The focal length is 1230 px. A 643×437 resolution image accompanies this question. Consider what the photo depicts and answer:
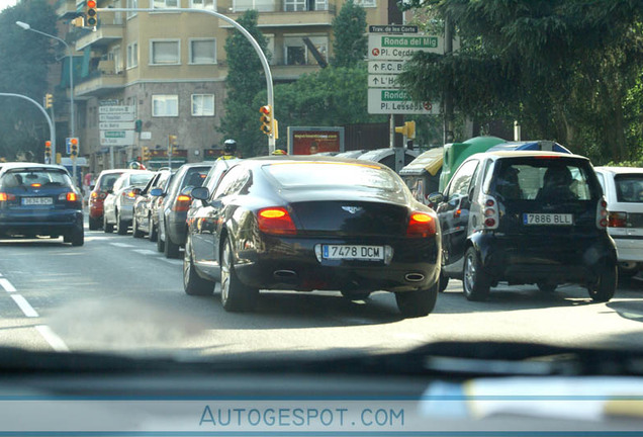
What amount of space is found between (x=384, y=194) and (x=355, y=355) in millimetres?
6456

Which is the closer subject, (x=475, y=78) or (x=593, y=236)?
(x=593, y=236)

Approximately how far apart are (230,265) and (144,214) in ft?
53.1

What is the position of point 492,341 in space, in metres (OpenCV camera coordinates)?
(0.41, 0.29, 2.92)

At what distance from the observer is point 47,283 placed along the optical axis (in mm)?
13508

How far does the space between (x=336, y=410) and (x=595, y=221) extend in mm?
9582

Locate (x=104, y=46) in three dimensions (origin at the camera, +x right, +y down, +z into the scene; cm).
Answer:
(-1396, -1109, 7925)

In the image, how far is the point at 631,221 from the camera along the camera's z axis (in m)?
13.9

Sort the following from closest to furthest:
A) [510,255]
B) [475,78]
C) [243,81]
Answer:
[510,255] → [475,78] → [243,81]

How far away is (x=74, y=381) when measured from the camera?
2564 mm

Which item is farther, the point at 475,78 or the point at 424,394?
the point at 475,78

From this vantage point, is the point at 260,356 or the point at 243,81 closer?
the point at 260,356

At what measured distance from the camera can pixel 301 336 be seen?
7.93 meters

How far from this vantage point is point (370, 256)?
29.3 feet

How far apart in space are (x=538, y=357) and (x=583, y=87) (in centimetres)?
1991

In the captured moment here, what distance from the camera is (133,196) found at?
94.9 ft

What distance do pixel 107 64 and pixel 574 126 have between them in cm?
5543

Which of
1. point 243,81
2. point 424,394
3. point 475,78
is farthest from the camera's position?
point 243,81

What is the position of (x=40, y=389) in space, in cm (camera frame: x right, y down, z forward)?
(-57, 35, 252)

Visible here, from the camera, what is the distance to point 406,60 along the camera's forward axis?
2455 centimetres

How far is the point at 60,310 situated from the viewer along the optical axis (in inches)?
397

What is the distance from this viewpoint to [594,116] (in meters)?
24.2

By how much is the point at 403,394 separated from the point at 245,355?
46 cm
